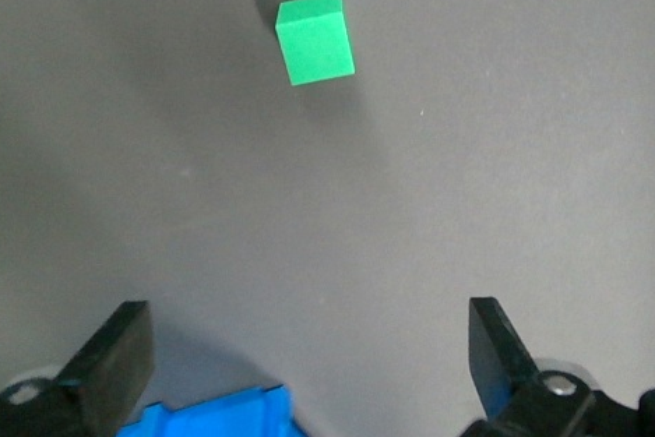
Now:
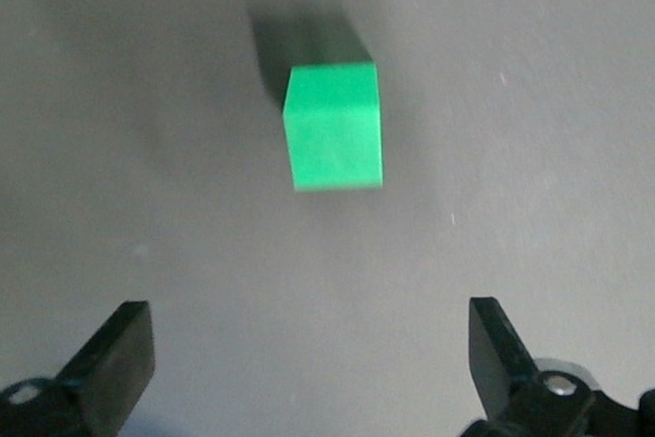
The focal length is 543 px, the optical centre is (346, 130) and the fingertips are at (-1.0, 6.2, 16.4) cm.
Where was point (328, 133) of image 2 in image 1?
[310, 36]
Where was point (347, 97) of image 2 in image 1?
[320, 10]
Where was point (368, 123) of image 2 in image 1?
[337, 24]
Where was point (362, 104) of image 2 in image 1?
[331, 12]
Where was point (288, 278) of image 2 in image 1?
[303, 183]
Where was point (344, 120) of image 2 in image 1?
[320, 25]
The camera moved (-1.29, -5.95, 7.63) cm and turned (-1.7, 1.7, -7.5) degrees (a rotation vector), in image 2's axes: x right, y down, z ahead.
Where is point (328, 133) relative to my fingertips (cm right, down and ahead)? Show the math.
Match in image 1: (310, 36)
Lens distortion: small
With the camera's turn undone = (310, 36) rotated by (1.7, -1.7, 7.5) degrees = (307, 14)
Shift in y = 14 − 133 = -119 px
Pixels from centre = 14 − 130 = -116 px
Depth = (focal length × move down − pixels from centre × move ahead) / shift = (543 × (-5.95) − (-116) × 7.63) / (-119) = (-3230.85 − (-885.08)) / (-119) = -2345.77 / (-119) = 19.7 cm
Right of the camera = (x − centre x) × depth / focal length = (328 − 346) × 19.7 / 543 = -0.7 cm
Down from the camera = (y − centre y) × depth / focal length = (133 − 130) × 19.7 / 543 = 0.1 cm
From the fingertips = (right, down, depth) − fingertips = (-0.7, 0.1, 19.7) − (-1.0, 6.2, 16.4) = (0.3, -6.1, 3.3) cm
Between the fingers? no
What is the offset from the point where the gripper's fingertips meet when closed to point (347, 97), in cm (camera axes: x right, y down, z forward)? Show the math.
Match in image 1: (320, 10)
Lens distortion: small
With the camera's turn undone = (320, 10) rotated by (1.7, -1.7, 7.5) degrees = (321, -11)
Shift in y = -11 − 97 = -108 px
Pixels from centre = -11 − 130 = -141 px
Depth = (focal length × move down − pixels from centre × move ahead) / shift = (543 × (-5.95) − (-141) × 7.63) / (-108) = (-3230.85 − (-1075.83)) / (-108) = -2155.02 / (-108) = 20.0 cm
Right of the camera = (x − centre x) × depth / focal length = (347 − 346) × 20.0 / 543 = 0.0 cm
Down from the camera = (y − centre y) × depth / focal length = (97 − 130) × 20.0 / 543 = -1.2 cm
From the fingertips = (right, down, depth) − fingertips = (0.0, -1.2, 20.0) − (-1.0, 6.2, 16.4) = (1.0, -7.4, 3.6) cm
Between the fingers? no
